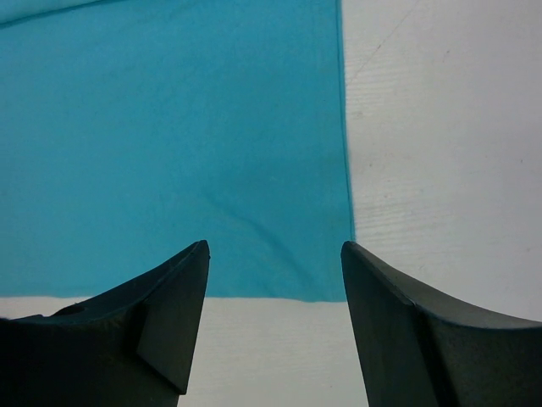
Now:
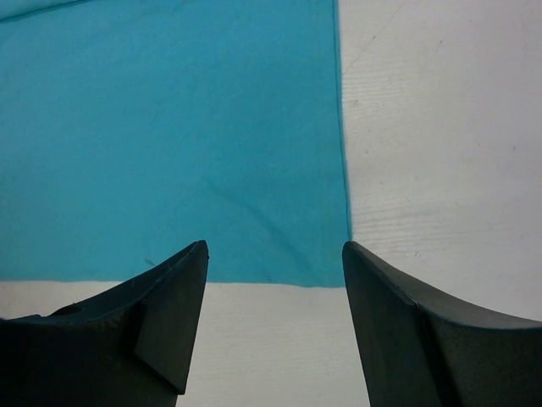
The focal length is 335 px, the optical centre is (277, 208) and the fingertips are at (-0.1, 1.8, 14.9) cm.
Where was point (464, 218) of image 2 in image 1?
[470, 231]
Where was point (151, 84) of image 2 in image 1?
[147, 94]
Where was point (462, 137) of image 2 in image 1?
[468, 149]
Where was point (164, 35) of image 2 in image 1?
[161, 43]
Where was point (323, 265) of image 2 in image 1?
[327, 280]
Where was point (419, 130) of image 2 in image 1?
[425, 142]
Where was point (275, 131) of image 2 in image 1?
[277, 144]
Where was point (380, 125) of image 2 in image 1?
[385, 138]
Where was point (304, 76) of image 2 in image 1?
[307, 87]
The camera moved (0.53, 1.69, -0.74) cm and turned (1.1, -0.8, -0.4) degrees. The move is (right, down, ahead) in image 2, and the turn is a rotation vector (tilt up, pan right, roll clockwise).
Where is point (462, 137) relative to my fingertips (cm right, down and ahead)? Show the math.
Match in image 1: (468, 149)
Lens distortion: small
Corrected for the turn = (468, 149) rotated by (-1.1, 0.8, 0.4) degrees = (474, 157)
Shift in y = 157 − 137 = 20 px
Pixels from centre = 157 − 208 = -51 px
Depth = (focal length × move down − pixels from centre × move ahead) ÷ shift = (335 × 1.69 − (-51) × (-0.74)) ÷ 20 = (566.15 − 37.74) ÷ 20 = 528.41 ÷ 20 = 26.4 cm
Right of the camera ≈ 14.8 cm
Down from the camera ≈ -5.7 cm
Offset = (right, down, depth) − fingertips = (14.8, -5.7, 26.4) − (-0.1, 1.8, 14.9) = (14.9, -7.5, 11.5) cm
Would the fingertips close on that exact spot? no
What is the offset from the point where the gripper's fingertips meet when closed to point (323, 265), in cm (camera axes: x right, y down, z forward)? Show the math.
Match in image 1: (327, 280)
Lens distortion: small
Corrected for the turn = (327, 280) rotated by (-1.1, 0.8, 0.4) degrees = (331, 287)
Shift in y = 287 − 265 = 22 px
Pixels from centre = 287 − 208 = 79 px
Depth = (focal length × move down − pixels from centre × move ahead) ÷ shift = (335 × 1.69 − 79 × (-0.74)) ÷ 22 = (566.15 − (-58.46)) ÷ 22 = 624.61 ÷ 22 = 28.4 cm
Right of the camera = (x − centre x) × depth ÷ focal length = (323 − 277) × 28.4 ÷ 335 = 3.9 cm
Down from the camera = (y − centre y) × depth ÷ focal length = (265 − 208) × 28.4 ÷ 335 = 4.8 cm
Offset = (right, down, depth) − fingertips = (3.9, 4.8, 28.4) − (-0.1, 1.8, 14.9) = (4.0, 3.0, 13.5) cm
Would the fingertips close on that exact spot? no
